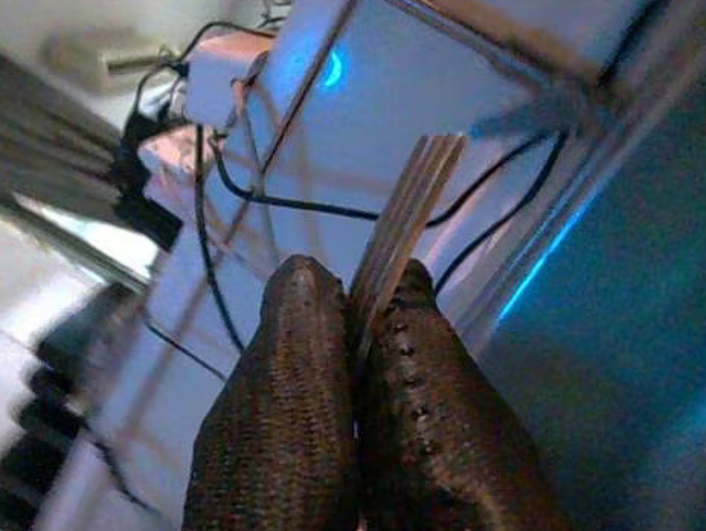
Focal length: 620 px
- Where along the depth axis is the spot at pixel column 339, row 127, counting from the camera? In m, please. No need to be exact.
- Close to 0.47 meters.
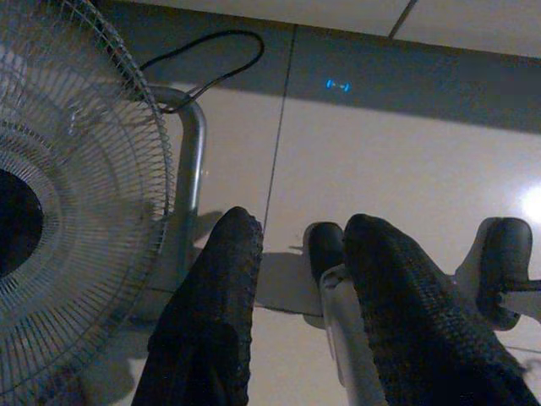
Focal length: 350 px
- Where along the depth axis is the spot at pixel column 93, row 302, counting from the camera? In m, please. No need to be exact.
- Close to 0.32 meters.
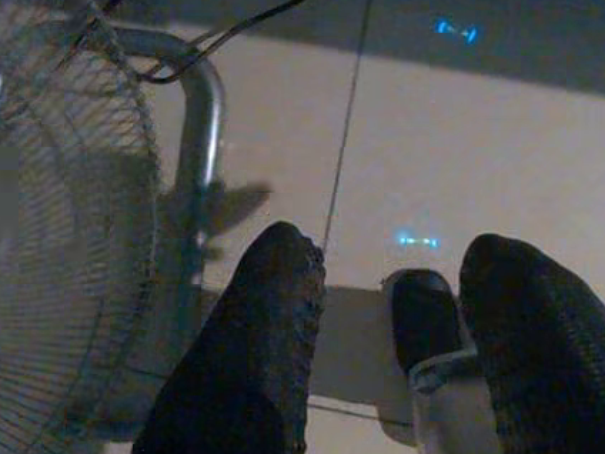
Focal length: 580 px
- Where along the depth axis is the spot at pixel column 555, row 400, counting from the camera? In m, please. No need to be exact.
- Close to 0.06 meters.
